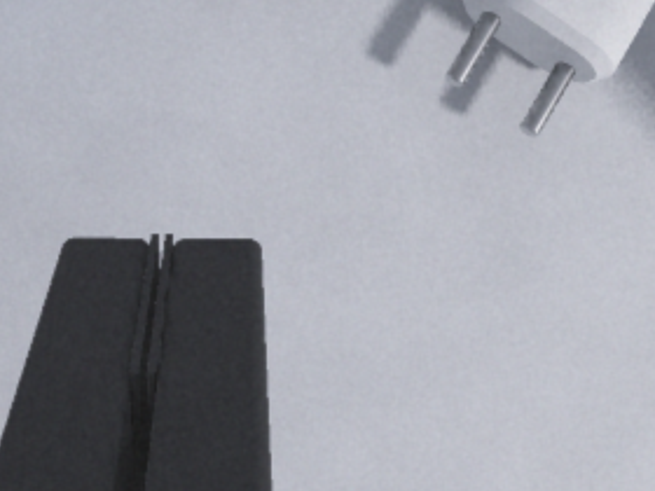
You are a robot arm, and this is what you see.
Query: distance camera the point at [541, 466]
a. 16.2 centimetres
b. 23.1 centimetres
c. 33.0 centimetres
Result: b
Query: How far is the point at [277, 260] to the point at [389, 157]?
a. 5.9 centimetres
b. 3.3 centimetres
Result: b
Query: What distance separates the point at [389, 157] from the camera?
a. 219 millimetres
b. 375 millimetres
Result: a
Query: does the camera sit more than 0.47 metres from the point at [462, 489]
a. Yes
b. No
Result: b
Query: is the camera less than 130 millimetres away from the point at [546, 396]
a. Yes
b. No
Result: b
